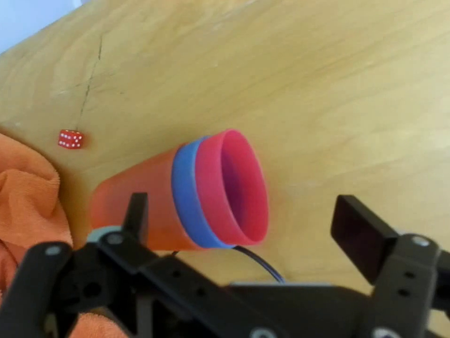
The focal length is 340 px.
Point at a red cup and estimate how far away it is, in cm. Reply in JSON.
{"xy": [244, 187], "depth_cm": 24.6}
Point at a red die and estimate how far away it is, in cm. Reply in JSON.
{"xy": [71, 137], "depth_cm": 31.3}
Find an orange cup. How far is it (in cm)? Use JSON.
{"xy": [146, 177], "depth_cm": 22.7}
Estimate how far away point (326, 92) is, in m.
0.24
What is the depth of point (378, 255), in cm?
12.6
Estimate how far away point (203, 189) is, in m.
0.20
